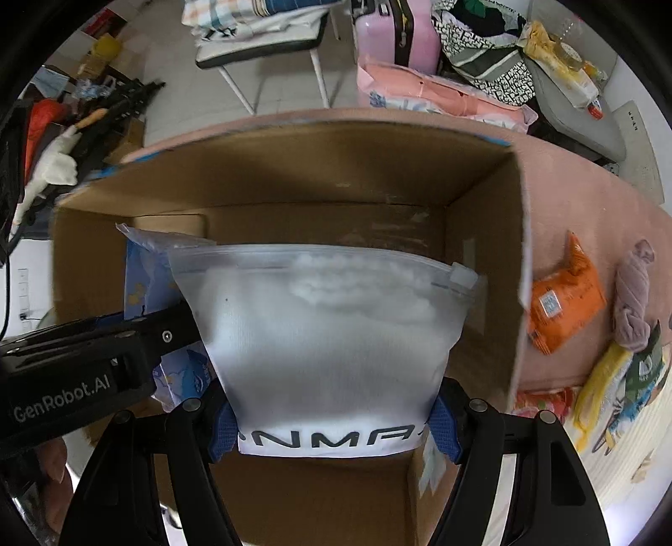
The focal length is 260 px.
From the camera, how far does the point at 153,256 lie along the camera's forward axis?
118 mm

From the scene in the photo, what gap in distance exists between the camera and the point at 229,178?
14.1 centimetres

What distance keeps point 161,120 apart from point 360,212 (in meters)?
1.60

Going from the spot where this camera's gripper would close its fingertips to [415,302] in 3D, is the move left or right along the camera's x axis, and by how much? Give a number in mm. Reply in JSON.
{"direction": "right", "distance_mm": 29}

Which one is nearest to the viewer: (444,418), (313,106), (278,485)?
(444,418)

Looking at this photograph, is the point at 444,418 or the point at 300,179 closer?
the point at 444,418

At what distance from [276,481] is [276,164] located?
0.823ft

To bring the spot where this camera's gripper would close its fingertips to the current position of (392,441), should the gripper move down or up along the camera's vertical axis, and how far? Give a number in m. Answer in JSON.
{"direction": "down", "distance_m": 0.030}

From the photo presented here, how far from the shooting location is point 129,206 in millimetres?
180

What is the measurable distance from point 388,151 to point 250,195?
0.376 ft

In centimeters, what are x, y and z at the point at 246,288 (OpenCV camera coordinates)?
(-3.0, 0.1, 8.7)

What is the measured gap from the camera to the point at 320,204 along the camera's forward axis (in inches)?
7.69

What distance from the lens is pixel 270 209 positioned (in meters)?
0.20

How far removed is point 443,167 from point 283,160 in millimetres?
81

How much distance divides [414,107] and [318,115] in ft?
2.11

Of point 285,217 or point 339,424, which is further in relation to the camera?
point 285,217

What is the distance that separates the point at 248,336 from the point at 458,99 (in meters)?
0.77

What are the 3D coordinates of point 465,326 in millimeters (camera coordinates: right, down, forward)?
(77, 24, 137)

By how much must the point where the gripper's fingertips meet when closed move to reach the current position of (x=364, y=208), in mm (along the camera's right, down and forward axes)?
(23, -94, 61)

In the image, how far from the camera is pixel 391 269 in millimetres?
89

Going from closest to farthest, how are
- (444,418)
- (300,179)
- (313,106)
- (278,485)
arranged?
(444,418) → (300,179) → (278,485) → (313,106)

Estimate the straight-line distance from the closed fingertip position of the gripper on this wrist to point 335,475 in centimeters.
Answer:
15.9

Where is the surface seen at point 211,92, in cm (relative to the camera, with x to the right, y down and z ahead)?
(-64.1, -101.6, 96.9)

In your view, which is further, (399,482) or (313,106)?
(313,106)

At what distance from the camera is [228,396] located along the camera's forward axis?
0.275 feet

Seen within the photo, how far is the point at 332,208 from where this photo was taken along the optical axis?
194 mm

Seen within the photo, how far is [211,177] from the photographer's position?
0.450ft
